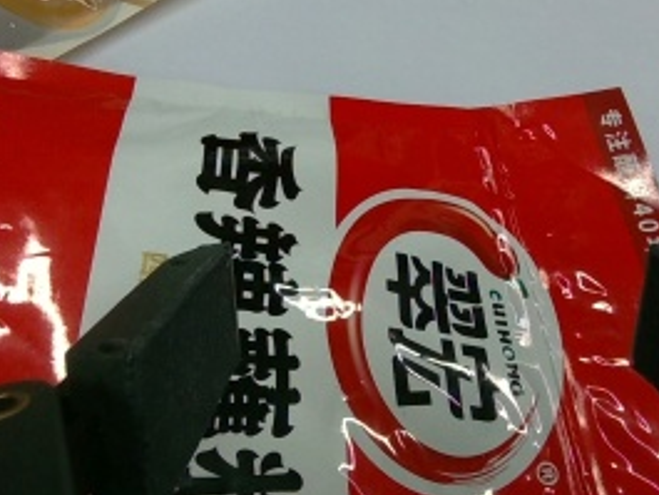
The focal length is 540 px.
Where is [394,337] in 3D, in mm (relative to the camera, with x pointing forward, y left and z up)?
(137, -17, -23)

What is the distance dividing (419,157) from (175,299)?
108 millimetres

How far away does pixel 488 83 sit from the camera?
0.636 feet

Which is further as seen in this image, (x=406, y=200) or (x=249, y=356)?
(x=406, y=200)

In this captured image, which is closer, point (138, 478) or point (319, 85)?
point (138, 478)

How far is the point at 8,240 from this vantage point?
0.12 metres

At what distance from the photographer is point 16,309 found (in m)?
0.12

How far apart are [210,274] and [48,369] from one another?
4.8 cm

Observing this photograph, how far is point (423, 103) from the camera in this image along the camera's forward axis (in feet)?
0.60

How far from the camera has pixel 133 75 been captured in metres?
0.17

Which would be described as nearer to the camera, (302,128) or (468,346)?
(468,346)

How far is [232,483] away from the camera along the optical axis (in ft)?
0.37

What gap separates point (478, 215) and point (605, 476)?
0.252 ft

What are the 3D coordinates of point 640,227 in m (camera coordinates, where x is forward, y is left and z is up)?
(0.152, -0.093, 0.006)

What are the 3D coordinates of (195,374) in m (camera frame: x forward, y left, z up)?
(0.081, 0.019, -0.018)

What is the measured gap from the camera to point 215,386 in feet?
0.29

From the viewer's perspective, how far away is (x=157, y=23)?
7.24 inches

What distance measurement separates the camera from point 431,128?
0.572 ft

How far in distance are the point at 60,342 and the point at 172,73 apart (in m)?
0.09

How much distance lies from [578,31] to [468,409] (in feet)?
0.57

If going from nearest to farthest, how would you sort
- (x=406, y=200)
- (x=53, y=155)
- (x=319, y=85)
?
(x=53, y=155)
(x=406, y=200)
(x=319, y=85)

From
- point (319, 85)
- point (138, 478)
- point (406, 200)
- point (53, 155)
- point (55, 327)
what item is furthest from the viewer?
point (319, 85)

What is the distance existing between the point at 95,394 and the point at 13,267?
2.72 inches
